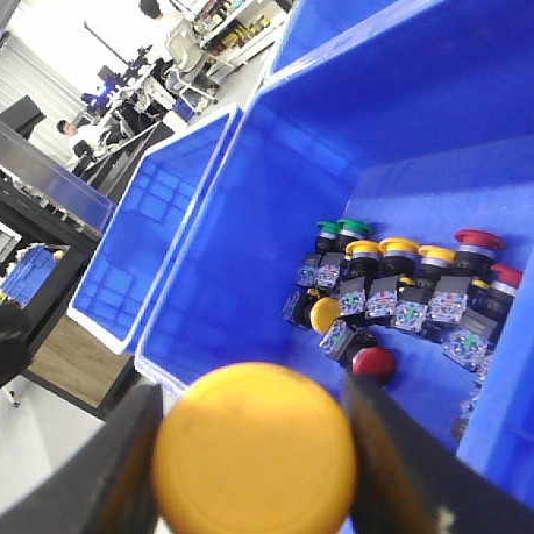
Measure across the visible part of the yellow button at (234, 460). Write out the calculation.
Actual size ≈ 3.4 cm
Opposite edges: (154, 460), (355, 460)
Size in the image = 355 − 154 = 201 px
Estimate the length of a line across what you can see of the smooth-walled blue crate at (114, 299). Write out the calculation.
Actual size ≈ 32.1 cm
Opposite edges: (98, 337), (195, 126)
Size in the image = √((195 − 98)² + (337 − 126)²) = 232 px
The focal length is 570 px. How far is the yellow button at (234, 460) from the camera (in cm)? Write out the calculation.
Depth = focal length × actual size / size in the image = 570 × 3.4 / 201 = 9.6 cm
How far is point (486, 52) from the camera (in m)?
0.430
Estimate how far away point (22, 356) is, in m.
0.319
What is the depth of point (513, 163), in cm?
47.1
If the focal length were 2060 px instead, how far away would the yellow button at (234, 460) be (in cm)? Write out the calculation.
Depth = focal length × actual size / size in the image = 2060 × 3.4 / 201 = 34.8 cm
